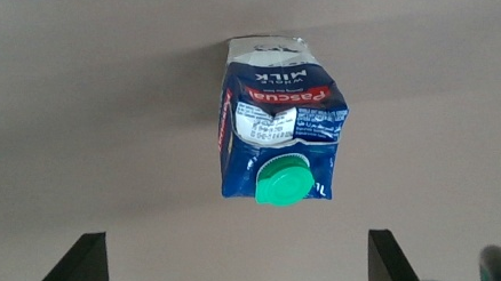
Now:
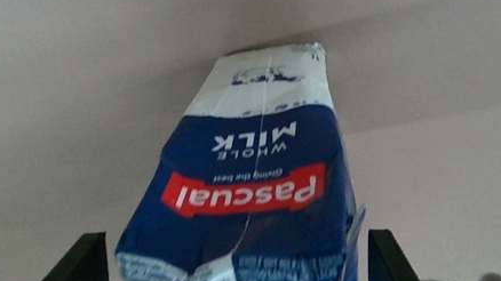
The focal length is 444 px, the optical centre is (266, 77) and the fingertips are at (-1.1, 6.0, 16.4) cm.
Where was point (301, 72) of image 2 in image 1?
[299, 49]
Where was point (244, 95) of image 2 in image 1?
[266, 56]
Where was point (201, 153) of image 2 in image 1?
[252, 79]
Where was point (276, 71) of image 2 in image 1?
[282, 46]
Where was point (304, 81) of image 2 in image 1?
[303, 53]
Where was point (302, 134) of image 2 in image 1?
[310, 74]
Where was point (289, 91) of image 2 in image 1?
[295, 57]
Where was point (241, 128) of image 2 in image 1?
[270, 71]
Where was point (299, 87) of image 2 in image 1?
[300, 55]
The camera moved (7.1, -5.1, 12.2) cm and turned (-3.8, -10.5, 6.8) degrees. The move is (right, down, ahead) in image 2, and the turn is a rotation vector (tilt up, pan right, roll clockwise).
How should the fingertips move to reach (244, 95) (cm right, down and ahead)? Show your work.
Match in image 1: (266, 56)
Lens distortion: small
Corrected for the turn = (266, 56) rotated by (3.8, 10.5, -6.8) degrees = (344, 21)
Disparity in x = 344 − 244 = 100 px
Pixels from centre = 344 − 266 = 78 px
Depth = (focal length × move right − pixels from centre × move ahead) ÷ disparity = (444 × 7.1 − 78 × 12.2) ÷ 100 = (3152.4 − 951.6) ÷ 100 = 2200.8 ÷ 100 = 22.0 cm
Right of the camera = (x − centre x) × depth ÷ focal length = (244 − 266) × 22.0 ÷ 444 = -1.1 cm
Down from the camera = (y − centre y) × depth ÷ focal length = (95 − 77) × 22.0 ÷ 444 = 0.9 cm
Offset = (right, down, depth) − fingertips = (-1.1, 0.9, 22.0) − (-1.1, 6.0, 16.4) = (0.0, -5.1, 5.6) cm
Between the fingers? no
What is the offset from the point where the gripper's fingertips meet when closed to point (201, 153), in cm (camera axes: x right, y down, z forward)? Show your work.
Match in image 1: (252, 79)
Lens distortion: small
Corrected for the turn = (252, 79) rotated by (3.8, 10.5, -6.8) degrees = (332, 46)
Disparity in x = 332 − 201 = 131 px
Pixels from centre = 332 − 266 = 66 px
Depth = (focal length × move right − pixels from centre × move ahead) ÷ disparity = (444 × 7.1 − 66 × 12.2) ÷ 131 = (3152.4 − 805.2) ÷ 131 = 2347.2 ÷ 131 = 17.9 cm
Right of the camera = (x − centre x) × depth ÷ focal length = (201 − 266) × 17.9 ÷ 444 = -2.6 cm
Down from the camera = (y − centre y) × depth ÷ focal length = (153 − 77) × 17.9 ÷ 444 = 3.1 cm
Offset = (right, down, depth) − fingertips = (-2.6, 3.1, 17.9) − (-1.1, 6.0, 16.4) = (-1.5, -2.9, 1.5) cm
Between the fingers? no
